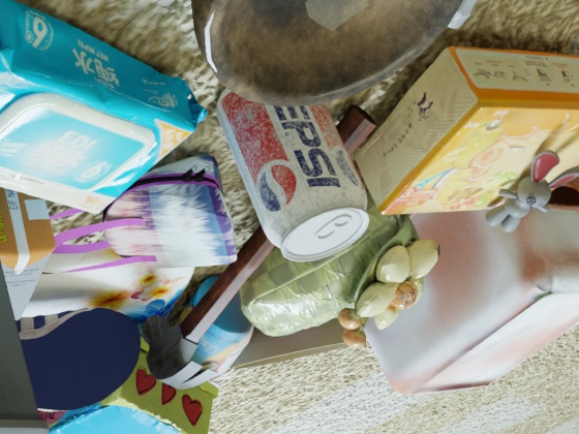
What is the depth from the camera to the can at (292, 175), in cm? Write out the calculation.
Edges: (231, 91), (299, 262)
Real span parallel to the image plane ≈ 13.5 cm
Apparent span = √((299 − 231)² + (262 − 91)²) = 184 px
Focal length ≈ 950 px
Distance from the camera = focal length × real span ÷ apparent span = 950 × 13.5 ÷ 184 = 69.7 cm
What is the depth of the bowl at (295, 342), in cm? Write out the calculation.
Edges: (234, 363), (345, 346)
Real span parallel to the image plane ≈ 12.6 cm
Apparent span = √((345 − 234)² + (363 − 346)²) = 112 px
Distance from the camera = focal length × real span ÷ apparent span = 950 × 12.6 ÷ 112 = 106.9 cm
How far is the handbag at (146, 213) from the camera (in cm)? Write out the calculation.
Edges: (44, 268), (236, 253)
Real span parallel to the image plane ≈ 15.9 cm
Apparent span = √((236 − 44)² + (268 − 253)²) = 193 px
Distance from the camera = focal length × real span ÷ apparent span = 950 × 15.9 ÷ 193 = 78.3 cm
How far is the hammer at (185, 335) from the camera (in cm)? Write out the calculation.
Edges: (376, 123), (147, 366)
Real span parallel to the image plane ≈ 28.8 cm
Apparent span = √((376 − 147)² + (366 − 123)²) = 334 px
Distance from the camera = focal length × real span ÷ apparent span = 950 × 28.8 ÷ 334 = 81.9 cm
